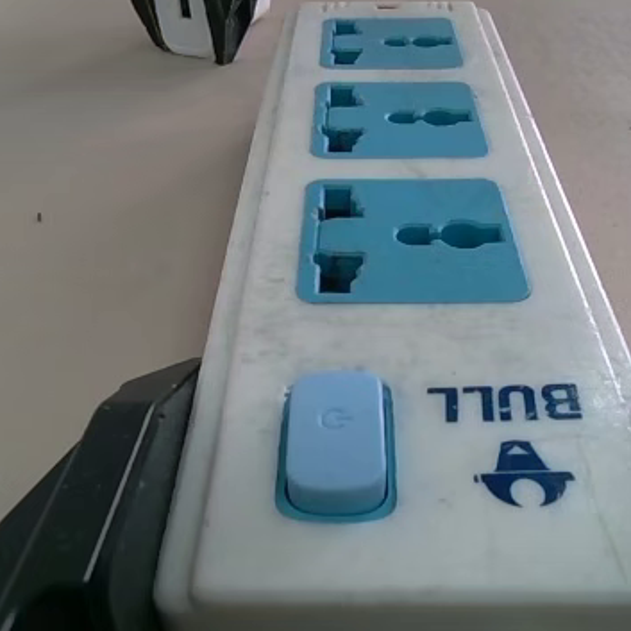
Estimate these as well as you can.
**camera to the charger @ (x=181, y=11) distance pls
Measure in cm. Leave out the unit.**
23.8

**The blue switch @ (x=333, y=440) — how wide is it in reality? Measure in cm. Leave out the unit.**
1.2

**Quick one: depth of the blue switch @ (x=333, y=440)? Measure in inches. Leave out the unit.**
2.9

